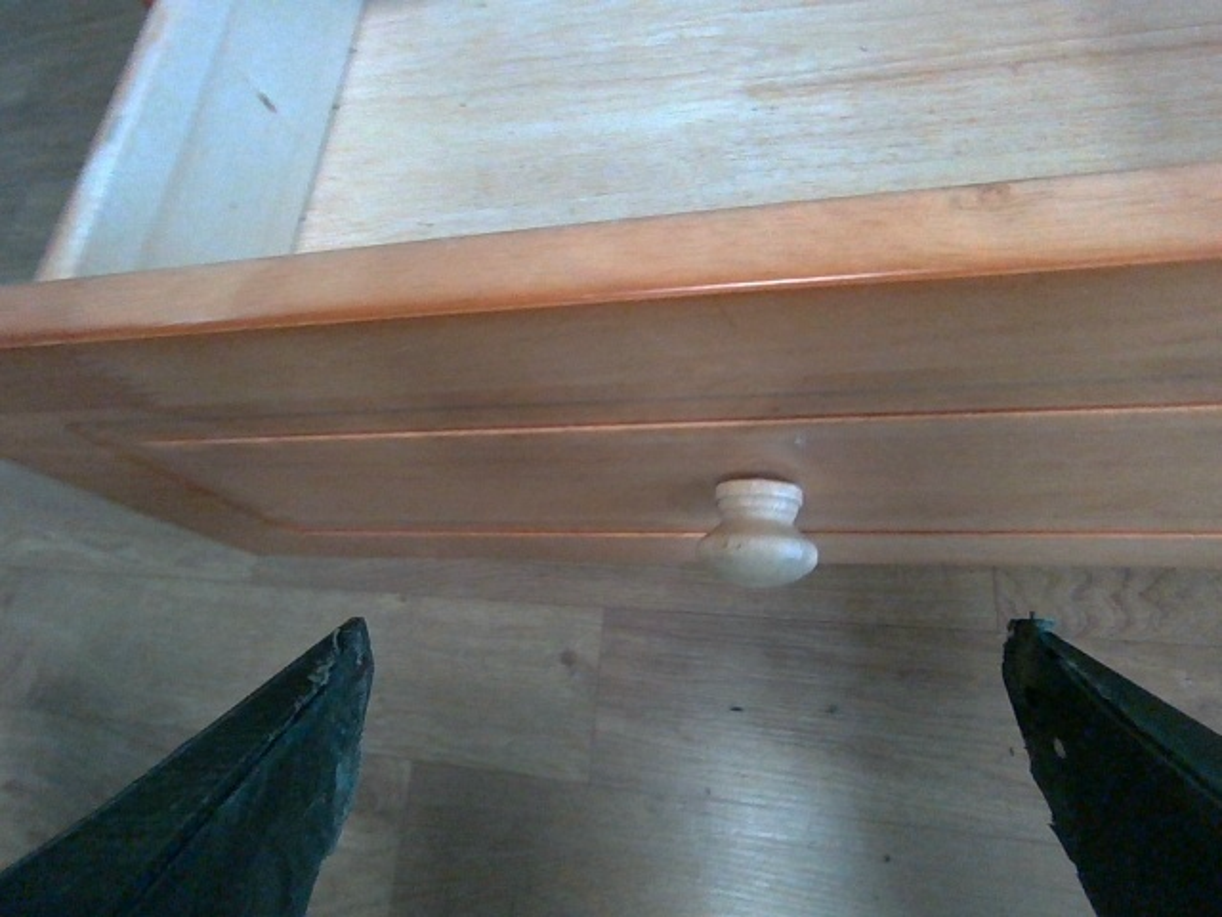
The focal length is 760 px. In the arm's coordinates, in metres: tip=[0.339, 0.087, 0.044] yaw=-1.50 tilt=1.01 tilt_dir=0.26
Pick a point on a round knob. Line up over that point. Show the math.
Round knob: pixel (757, 549)
Where the gripper would land: (813, 800)
Gap right in the picture: about 0.008 m, after correcting for the viewing angle (in raw pixels, the point is left of the landing spot)
Gap up in the picture: about 0.028 m
Picture right, in the arm's axes = (cos(yaw), sin(yaw)) = (cos(-1.50), sin(-1.50)) = (0.071, -0.997)
Picture up, in the arm's axes = (-sin(yaw), cos(yaw)) = (0.997, 0.071)
Move = gap right * picture right + gap up * picture up = 0.008 * (0.071, -0.997) + 0.028 * (0.997, 0.071) = (0.028, -0.006) m
Target = tip + move = (0.339, 0.087) + (0.028, -0.006) = (0.367, 0.081) m
Length of the move = sqrt(0.028^2 + (-0.006)^2) = 0.029 m
Lined up before moving (within 0.02 m)? 0.029 >= 0.02, so no
